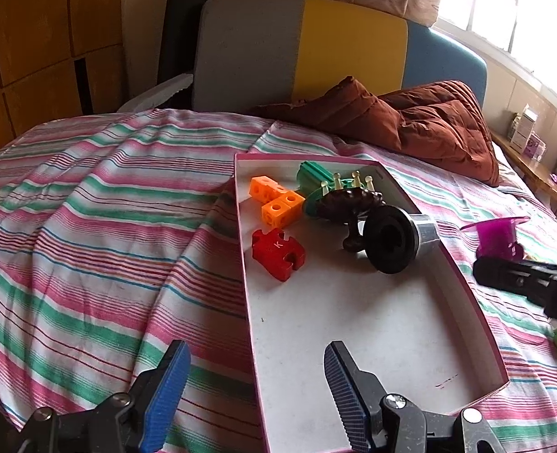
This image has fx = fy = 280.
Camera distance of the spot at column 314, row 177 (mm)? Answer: 277
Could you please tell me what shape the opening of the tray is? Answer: The tray's opening is roughly rectangular.
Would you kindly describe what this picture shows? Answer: A robot's gripper is over a pink-rimmed tray holding several small colourful objects, set on a striped cloth with cushions behind it.
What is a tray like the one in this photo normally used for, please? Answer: Holding or carrying small items.
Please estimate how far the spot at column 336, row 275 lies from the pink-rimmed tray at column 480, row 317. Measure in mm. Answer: 131
